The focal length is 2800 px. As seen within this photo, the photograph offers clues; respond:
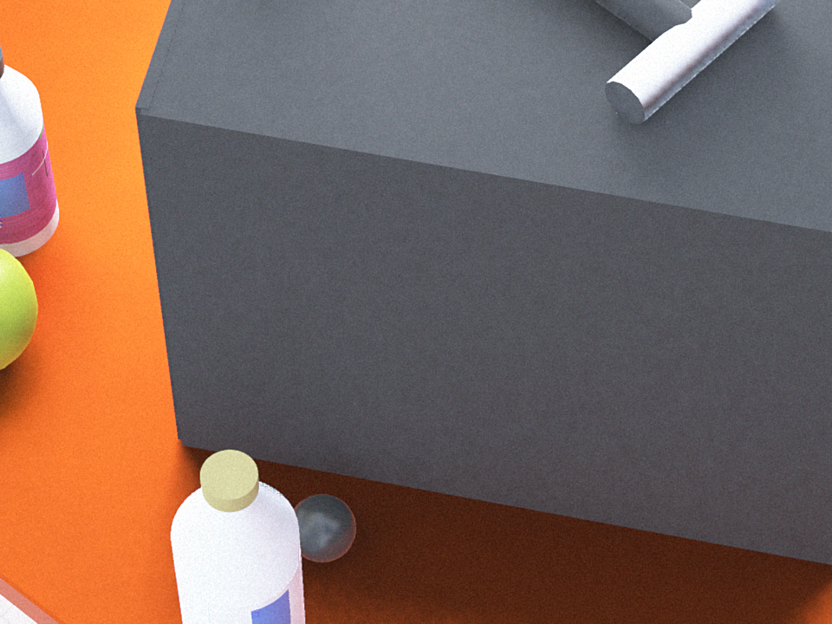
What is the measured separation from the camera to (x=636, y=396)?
1543 mm

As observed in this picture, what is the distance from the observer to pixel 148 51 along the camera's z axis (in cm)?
186.4

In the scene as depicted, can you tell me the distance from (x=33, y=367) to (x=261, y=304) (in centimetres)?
23.6

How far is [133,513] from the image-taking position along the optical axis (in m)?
1.667

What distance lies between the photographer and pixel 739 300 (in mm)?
1448

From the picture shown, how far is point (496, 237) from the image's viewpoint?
4.750 feet

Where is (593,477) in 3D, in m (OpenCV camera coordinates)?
(0.103, 0.096, 1.624)

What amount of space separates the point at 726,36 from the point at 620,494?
322 mm

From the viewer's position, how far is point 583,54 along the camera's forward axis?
1.447 metres

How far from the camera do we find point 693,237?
1411mm

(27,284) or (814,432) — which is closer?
(814,432)

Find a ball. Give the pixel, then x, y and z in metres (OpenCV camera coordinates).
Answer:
(324, 528), at (-0.053, 0.125, 1.619)

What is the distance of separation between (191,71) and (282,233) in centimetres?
10.4

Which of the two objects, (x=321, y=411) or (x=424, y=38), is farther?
(x=321, y=411)

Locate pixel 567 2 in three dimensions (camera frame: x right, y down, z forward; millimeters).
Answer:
(79, -162, 1466)

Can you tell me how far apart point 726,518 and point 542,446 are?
119mm

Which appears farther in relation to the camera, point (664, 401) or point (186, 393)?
point (186, 393)

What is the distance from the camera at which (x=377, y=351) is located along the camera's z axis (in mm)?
1561
